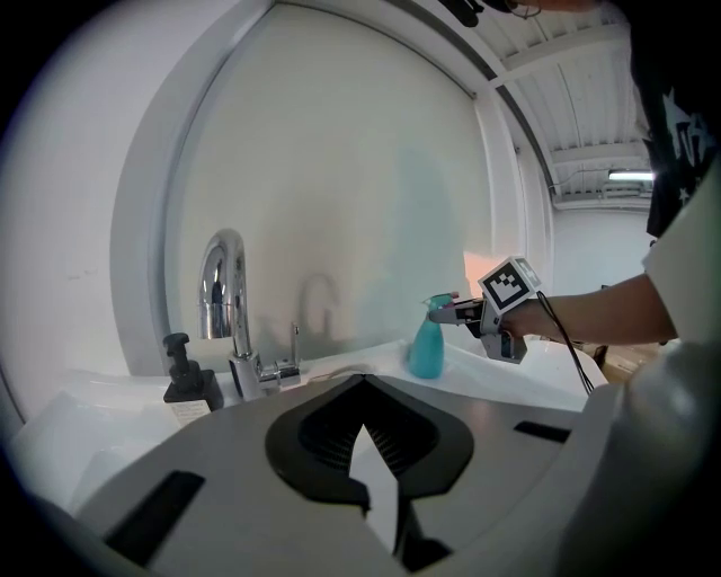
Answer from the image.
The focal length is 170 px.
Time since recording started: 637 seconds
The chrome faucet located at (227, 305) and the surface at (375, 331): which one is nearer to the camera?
the chrome faucet located at (227, 305)
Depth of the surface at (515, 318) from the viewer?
22.3 cm
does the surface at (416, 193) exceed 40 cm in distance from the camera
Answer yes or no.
yes
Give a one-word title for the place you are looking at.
Washbasin
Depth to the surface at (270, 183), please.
35.8 cm
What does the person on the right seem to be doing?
Handling a spray bottle
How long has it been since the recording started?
637 seconds
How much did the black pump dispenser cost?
Can't tell from the photo
